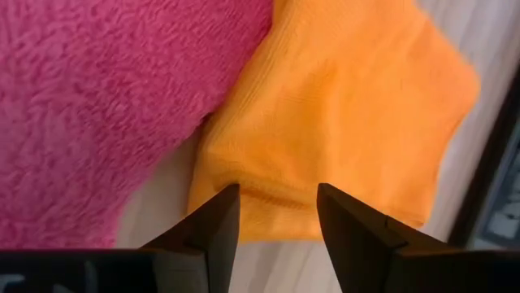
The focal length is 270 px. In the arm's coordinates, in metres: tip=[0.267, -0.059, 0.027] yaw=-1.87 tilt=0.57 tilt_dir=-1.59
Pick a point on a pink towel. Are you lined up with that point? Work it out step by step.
Pink towel: pixel (97, 106)
Where the gripper would land: (256, 179)
Offset right in the image ≈ -0.061 m
Offset up in the image ≈ 0.036 m
Image right, in the arm's axes = (cos(yaw), sin(yaw)) = (cos(-1.87), sin(-1.87)) = (-0.295, -0.956)
Image up, in the arm's axes = (-sin(yaw), cos(yaw)) = (0.956, -0.295)
Move = offset right * image right + offset up * image up = -0.061 * (-0.295, -0.956) + 0.036 * (0.956, -0.295) = (0.052, 0.048) m
New position = tip + move = (0.267, -0.059) + (0.052, 0.048) = (0.319, -0.011) m
Length of the move = sqrt(0.052^2 + 0.048^2) = 0.071 m
Lined up (within 0.02 m)? 0.071 >= 0.02, so no
